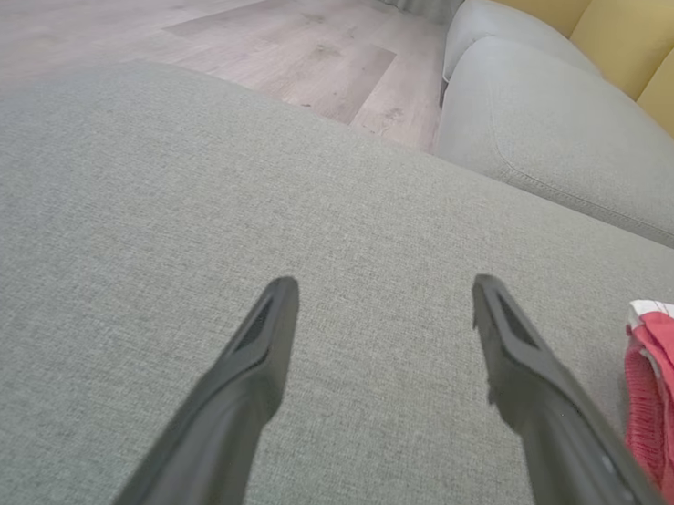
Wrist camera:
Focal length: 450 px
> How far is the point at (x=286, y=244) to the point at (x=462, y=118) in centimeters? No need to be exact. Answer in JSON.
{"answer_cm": 74}
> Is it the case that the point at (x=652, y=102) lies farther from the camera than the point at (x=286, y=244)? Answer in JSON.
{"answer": true}
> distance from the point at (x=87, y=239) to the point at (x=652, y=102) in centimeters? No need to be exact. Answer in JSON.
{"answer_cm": 164}
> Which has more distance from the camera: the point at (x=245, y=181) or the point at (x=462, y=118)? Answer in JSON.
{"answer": "point at (x=462, y=118)"}
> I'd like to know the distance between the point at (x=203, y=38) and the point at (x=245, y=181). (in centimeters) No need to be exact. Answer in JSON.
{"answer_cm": 155}
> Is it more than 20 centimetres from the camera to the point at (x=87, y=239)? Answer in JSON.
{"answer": true}
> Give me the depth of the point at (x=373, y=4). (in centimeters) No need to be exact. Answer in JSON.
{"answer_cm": 319}
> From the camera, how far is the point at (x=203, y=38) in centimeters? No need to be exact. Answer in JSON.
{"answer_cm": 163}
